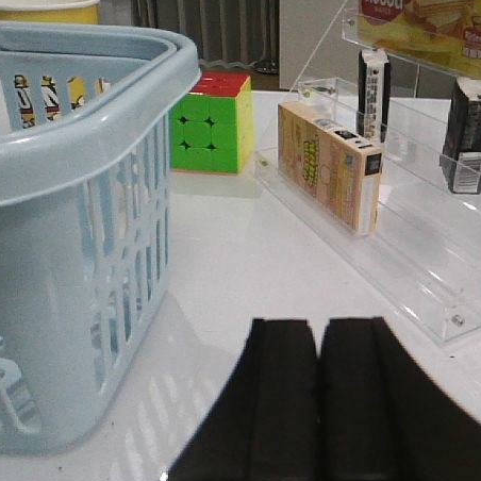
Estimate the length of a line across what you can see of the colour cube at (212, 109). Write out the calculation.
Actual size ≈ 12.0 cm
Edge pixels: (212, 71), (212, 172)
Apparent size = 172 − 71 = 101 px
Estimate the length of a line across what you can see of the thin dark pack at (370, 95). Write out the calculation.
Actual size ≈ 2.8 cm
Edge pixels: (357, 95), (389, 96)
Apparent size = √((389 − 357)² + (96 − 95)²) = 32 px
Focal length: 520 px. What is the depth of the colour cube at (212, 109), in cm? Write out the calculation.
Depth = focal length × actual size / apparent size = 520 × 12.0 / 101 = 61.8 cm
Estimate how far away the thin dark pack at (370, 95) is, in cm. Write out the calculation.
Depth = focal length × actual size / apparent size = 520 × 2.8 / 32 = 45.5 cm
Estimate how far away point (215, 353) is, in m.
0.350
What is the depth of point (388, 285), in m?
0.423
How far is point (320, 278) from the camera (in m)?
0.429
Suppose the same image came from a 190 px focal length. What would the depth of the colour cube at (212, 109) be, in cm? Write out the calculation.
Depth = focal length × actual size / apparent size = 190 × 12.0 / 101 = 22.6 cm
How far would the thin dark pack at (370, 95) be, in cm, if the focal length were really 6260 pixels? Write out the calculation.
Depth = focal length × actual size / apparent size = 6260 × 2.8 / 32 = 547.8 cm
